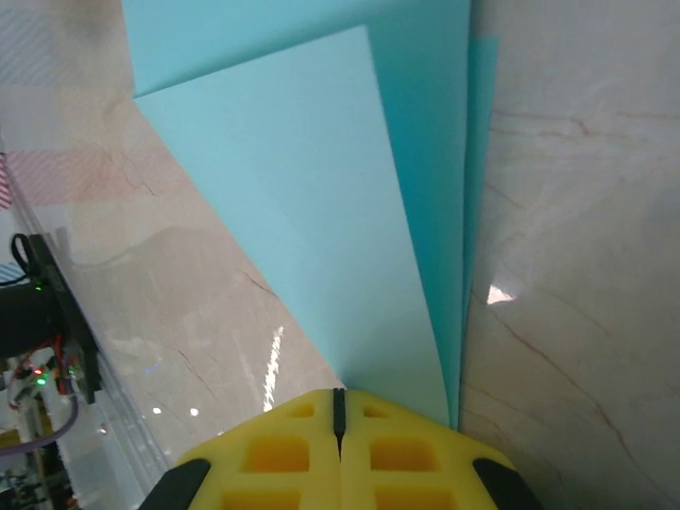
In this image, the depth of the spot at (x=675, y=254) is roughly 4.6 centimetres.
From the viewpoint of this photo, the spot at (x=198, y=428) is 17.8 centimetres away.
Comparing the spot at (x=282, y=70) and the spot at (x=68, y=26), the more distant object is the spot at (x=68, y=26).
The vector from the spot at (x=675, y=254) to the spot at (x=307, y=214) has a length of 5.1 centimetres.
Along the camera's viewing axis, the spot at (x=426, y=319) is 6.6 centimetres out.
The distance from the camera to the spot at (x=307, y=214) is 7.3 centimetres.
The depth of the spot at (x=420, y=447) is 7.0 centimetres.
